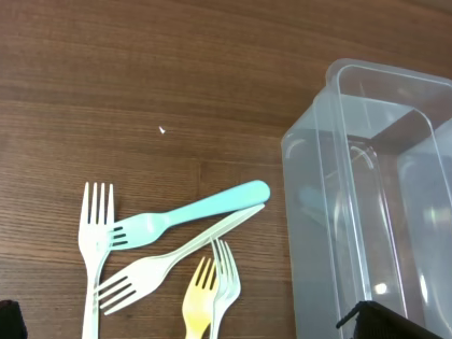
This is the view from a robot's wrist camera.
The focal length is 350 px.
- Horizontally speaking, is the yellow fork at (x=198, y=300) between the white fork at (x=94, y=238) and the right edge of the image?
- yes
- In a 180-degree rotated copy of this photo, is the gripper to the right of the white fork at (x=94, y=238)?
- no
